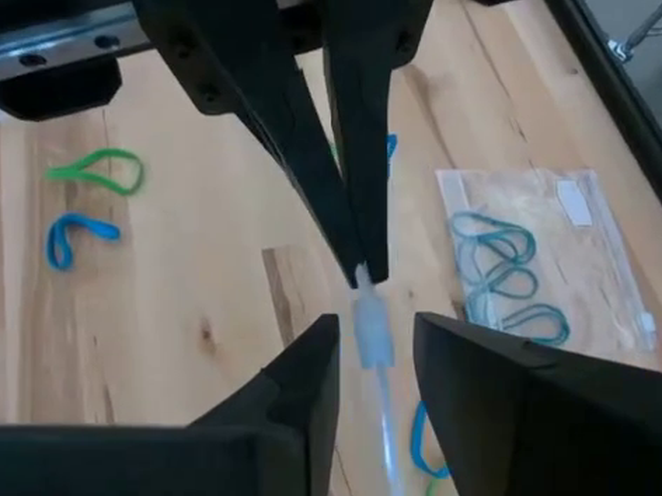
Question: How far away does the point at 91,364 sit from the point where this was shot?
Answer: 29.9 cm.

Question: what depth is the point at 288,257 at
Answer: 34.4 cm.

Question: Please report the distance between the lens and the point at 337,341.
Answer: 9.1 cm.

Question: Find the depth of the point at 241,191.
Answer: 36.0 cm.

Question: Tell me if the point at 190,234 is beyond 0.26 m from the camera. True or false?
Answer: True.

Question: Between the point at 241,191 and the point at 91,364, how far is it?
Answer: 16.3 cm.

